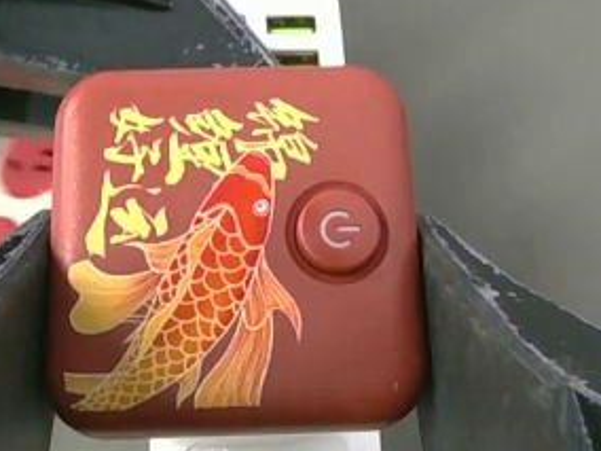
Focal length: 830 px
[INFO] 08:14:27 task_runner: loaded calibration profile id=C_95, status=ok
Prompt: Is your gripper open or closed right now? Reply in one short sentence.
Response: My gripper is partly open, with its fingers on either side of a square object.

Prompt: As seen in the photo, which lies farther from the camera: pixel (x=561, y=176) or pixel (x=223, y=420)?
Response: pixel (x=561, y=176)

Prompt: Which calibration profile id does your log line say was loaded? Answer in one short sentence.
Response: The loaded calibration profile id is C_95.

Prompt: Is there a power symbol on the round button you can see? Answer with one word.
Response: Yes

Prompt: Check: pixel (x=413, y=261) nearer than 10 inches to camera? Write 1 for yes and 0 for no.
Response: 1

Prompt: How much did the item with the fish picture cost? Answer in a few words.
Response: Can't tell from the photo.

